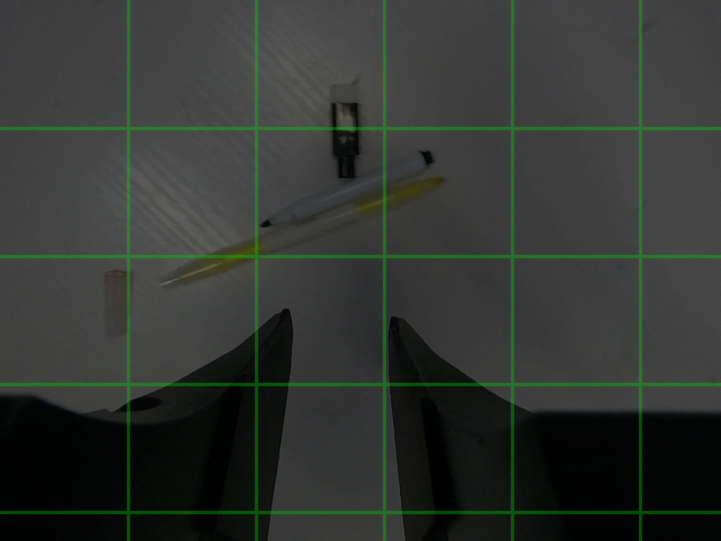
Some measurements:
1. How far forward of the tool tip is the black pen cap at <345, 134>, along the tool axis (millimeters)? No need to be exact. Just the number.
99
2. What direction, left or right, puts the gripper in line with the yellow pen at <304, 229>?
left
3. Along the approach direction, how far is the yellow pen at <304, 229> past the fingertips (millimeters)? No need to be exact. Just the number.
74
